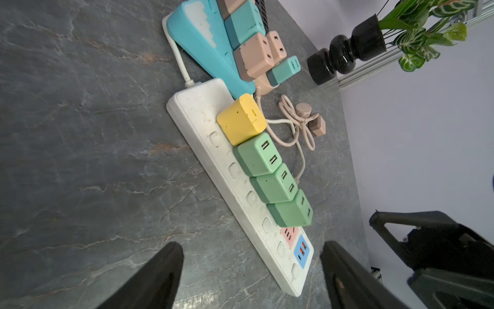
How far the fingers are from the white power strip near 194,106? [m] Leave out the unit.
0.150
if the hand moves 0.16 m straight ahead, does it still fall short of the yellow plug near 240,120
True or false?
false
Determine the left-right offset of the yellow plug near 240,120 from the fingertips. [m]
left 0.009
